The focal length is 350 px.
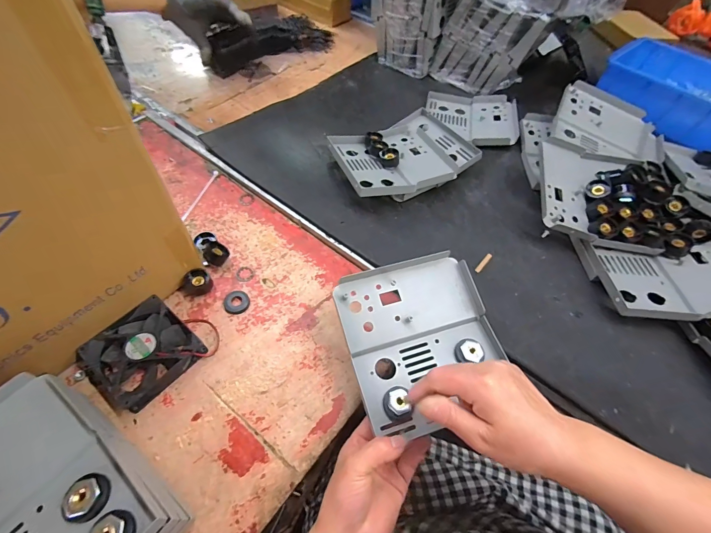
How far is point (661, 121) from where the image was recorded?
709mm

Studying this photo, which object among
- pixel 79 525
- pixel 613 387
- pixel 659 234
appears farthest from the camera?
pixel 659 234

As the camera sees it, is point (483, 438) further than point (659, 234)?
No

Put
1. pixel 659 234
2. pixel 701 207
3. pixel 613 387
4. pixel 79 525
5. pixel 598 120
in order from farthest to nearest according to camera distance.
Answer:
1. pixel 598 120
2. pixel 701 207
3. pixel 659 234
4. pixel 613 387
5. pixel 79 525

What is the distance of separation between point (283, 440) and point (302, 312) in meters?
0.145

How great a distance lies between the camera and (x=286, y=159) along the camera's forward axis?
594 millimetres

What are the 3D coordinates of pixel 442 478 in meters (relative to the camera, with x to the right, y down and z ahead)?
(0.107, 0.258, 0.424)

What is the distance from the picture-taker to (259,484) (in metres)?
0.332

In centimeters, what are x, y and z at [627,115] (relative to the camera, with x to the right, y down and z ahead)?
(48.7, -27.0, 62.1)

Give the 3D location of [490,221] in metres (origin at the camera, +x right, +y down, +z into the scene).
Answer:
(0.201, -0.067, 0.514)

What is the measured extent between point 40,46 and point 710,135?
97.6 centimetres

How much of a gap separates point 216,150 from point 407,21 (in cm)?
49.4

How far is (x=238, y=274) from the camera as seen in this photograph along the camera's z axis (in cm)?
46.1

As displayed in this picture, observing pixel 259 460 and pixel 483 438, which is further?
pixel 259 460

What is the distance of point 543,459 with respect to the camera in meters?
0.237

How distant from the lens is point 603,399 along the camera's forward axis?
37.6cm

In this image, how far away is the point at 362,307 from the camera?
37.6 cm

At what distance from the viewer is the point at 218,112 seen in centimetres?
66.3

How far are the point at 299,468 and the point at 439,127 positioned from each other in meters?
0.574

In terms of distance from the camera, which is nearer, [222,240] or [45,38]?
[45,38]

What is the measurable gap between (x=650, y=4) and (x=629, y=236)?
1.184 m

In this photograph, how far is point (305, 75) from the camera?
2.544ft

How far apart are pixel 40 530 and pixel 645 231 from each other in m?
0.701
